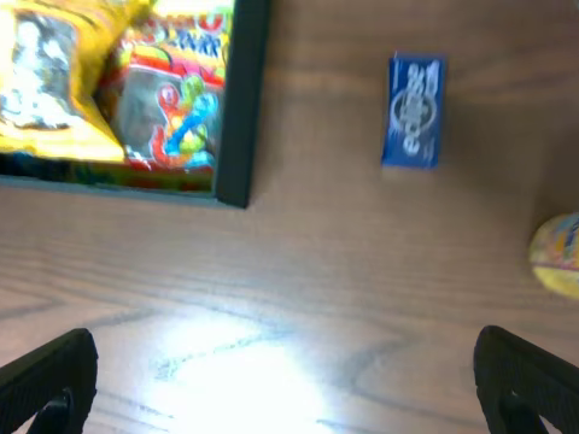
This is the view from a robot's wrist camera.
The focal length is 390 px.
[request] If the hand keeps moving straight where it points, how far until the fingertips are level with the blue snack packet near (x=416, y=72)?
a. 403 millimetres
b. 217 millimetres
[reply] b
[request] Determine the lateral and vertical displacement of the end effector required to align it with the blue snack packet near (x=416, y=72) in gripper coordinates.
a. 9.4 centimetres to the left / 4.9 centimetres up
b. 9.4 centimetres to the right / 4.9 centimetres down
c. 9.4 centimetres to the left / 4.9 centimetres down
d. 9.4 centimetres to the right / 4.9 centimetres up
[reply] d
